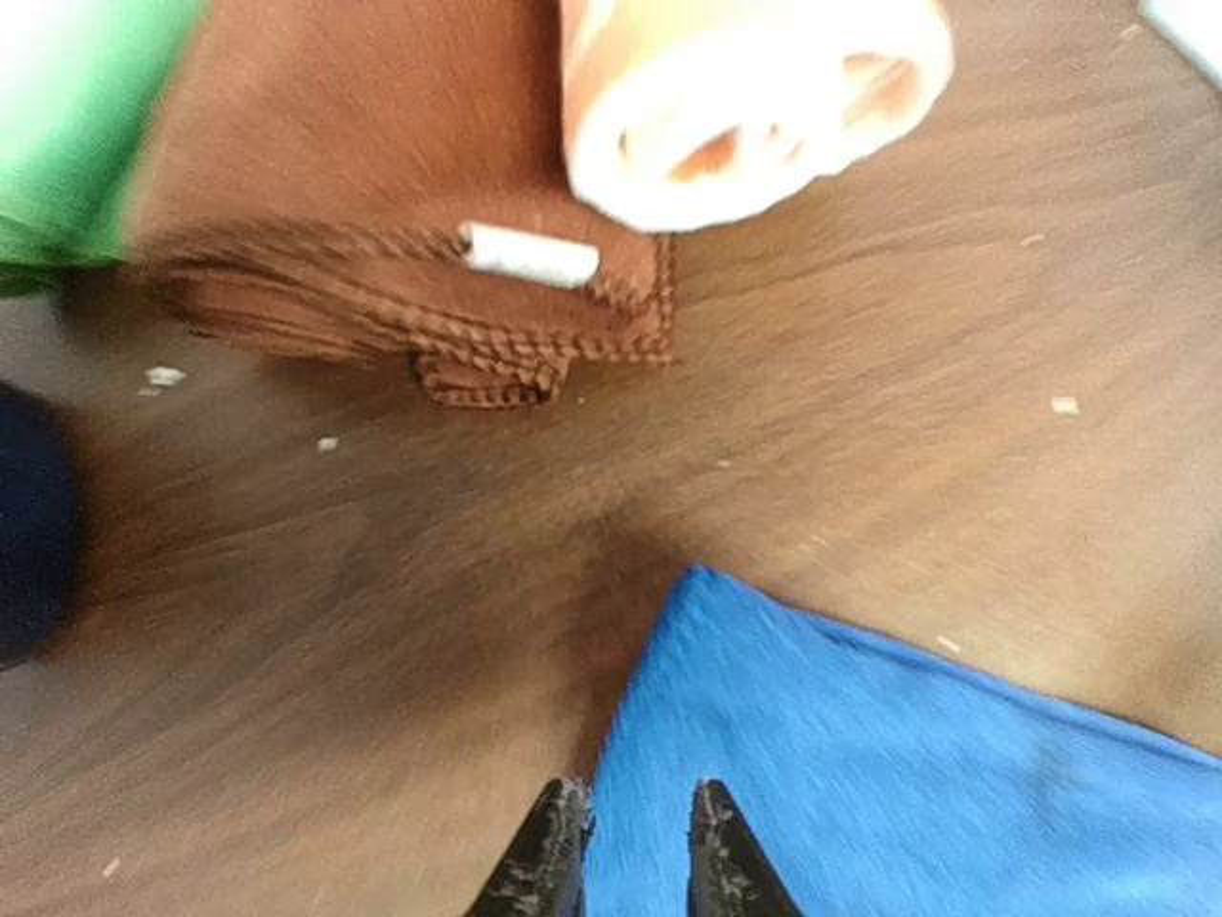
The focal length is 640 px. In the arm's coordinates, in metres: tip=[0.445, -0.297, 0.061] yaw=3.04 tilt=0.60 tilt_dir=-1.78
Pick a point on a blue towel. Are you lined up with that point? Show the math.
Blue towel: pixel (909, 784)
Where the gripper would land, going straight down: (618, 747)
Gap right in the picture ≈ 0.073 m
Gap up in the picture ≈ -0.016 m
Picture right, in the arm's axes = (cos(yaw), sin(yaw)) = (cos(3.04), sin(3.04)) = (-0.995, 0.101)
Picture up, in the arm's axes = (-sin(yaw), cos(yaw)) = (-0.101, -0.995)
Move = gap right · picture right + gap up · picture up = 0.073 · (-0.995, 0.101) + (-0.016) · (-0.101, -0.995) = (-0.071, 0.023) m
Target = tip + move = (0.445, -0.297) + (-0.071, 0.023) = (0.374, -0.274) m
Distance to move = √((-0.071)² + 0.023²) = 0.075 m
Lined up (within 0.02 m)? 0.075 ≥ 0.02, so no
